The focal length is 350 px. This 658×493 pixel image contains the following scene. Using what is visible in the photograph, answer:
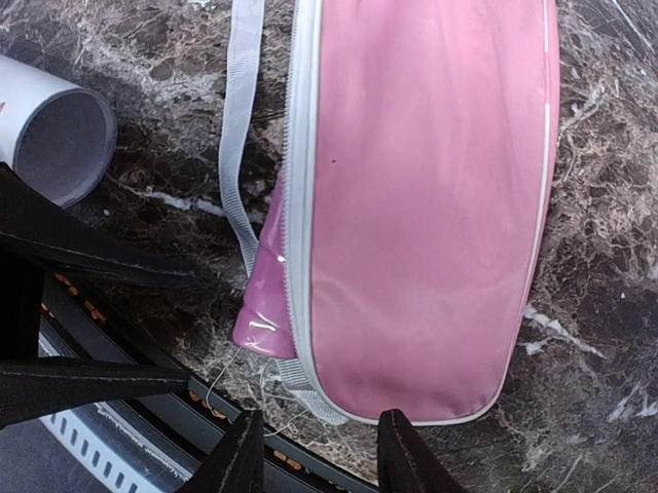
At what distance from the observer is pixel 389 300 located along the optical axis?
122 millimetres

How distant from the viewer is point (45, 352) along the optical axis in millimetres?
178

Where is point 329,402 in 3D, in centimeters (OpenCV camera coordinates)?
(0.4, 5.7, 12.1)

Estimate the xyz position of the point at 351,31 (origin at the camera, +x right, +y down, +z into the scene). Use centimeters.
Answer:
(1.3, -8.7, 12.3)

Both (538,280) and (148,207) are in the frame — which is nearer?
(538,280)

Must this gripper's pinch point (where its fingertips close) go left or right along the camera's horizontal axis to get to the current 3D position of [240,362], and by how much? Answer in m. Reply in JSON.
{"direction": "left", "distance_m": 0.039}

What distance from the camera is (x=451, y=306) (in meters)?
0.123

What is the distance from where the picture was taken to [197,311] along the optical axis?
0.166m

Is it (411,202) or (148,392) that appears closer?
(148,392)

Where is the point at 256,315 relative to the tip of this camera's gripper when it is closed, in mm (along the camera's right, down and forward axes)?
(-24, -26, 34)

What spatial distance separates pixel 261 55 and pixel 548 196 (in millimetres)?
156

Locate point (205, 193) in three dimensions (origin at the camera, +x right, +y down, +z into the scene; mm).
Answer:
(-56, -26, 167)

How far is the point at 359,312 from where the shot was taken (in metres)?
0.121

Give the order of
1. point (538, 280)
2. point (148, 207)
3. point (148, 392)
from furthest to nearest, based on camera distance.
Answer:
1. point (148, 207)
2. point (538, 280)
3. point (148, 392)

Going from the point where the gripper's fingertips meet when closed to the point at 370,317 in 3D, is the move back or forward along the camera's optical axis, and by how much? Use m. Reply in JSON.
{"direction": "forward", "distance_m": 0.028}

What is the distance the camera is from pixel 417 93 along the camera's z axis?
0.416ft

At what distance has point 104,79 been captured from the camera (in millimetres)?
180

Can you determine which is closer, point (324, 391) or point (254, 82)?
point (324, 391)

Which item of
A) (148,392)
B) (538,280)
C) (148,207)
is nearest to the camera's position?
(148,392)

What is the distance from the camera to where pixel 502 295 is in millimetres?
125

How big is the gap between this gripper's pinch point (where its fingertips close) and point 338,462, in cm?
8.2

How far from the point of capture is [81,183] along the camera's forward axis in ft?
0.525

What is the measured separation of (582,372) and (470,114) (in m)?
0.138

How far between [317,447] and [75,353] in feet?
0.515

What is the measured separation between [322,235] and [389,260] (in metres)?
0.025

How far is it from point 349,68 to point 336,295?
8.5 cm

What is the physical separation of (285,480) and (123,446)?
0.102 m
